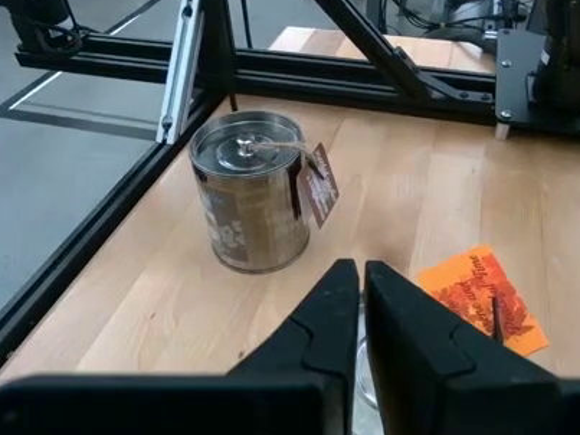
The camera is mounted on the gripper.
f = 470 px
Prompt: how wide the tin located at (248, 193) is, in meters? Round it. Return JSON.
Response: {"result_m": 0.09}

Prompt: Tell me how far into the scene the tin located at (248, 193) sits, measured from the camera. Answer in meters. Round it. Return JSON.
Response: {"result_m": 0.29}

